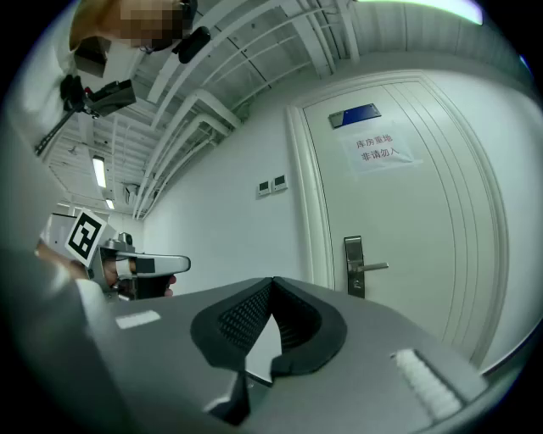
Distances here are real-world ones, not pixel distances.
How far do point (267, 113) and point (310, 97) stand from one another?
350mm

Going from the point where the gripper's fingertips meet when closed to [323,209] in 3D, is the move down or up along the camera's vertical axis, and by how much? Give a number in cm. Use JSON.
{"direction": "up", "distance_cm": 7.8}

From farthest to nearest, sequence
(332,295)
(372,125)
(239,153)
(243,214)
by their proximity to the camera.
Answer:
(239,153) → (243,214) → (372,125) → (332,295)

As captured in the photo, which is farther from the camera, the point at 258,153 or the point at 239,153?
the point at 239,153

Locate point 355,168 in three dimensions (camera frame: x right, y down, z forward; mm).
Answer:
(372, -213, 503)

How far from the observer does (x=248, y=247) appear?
30.28 inches

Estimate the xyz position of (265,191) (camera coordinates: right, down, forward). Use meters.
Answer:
(-0.044, -0.137, 0.744)

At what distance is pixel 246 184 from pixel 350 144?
657 millimetres

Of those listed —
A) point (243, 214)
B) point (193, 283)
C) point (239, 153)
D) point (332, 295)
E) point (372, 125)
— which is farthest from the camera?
point (193, 283)

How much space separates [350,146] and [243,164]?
2.312 feet

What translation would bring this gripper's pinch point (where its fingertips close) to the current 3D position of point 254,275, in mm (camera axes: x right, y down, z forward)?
(-103, 304, 612)

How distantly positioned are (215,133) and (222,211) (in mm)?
777

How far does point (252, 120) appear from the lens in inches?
36.46

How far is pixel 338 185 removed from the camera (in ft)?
1.769

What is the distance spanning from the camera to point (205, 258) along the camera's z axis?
1.008 m

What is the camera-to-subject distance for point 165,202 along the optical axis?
1.967 m

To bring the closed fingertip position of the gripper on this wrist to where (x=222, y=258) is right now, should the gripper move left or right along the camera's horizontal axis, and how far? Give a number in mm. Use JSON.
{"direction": "left", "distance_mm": 361}

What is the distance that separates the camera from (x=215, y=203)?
3.339ft

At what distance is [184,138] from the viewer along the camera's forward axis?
99.8 cm

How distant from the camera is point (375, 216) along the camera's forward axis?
0.441m

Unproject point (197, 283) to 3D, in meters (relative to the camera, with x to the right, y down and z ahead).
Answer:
(-0.732, 0.665, 1.055)

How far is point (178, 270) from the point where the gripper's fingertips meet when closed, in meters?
0.130

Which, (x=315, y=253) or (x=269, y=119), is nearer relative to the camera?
(x=315, y=253)

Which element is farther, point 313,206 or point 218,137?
point 218,137

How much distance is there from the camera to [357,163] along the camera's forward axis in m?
0.496

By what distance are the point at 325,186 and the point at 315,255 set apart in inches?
12.73

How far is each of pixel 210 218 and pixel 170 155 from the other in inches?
37.99
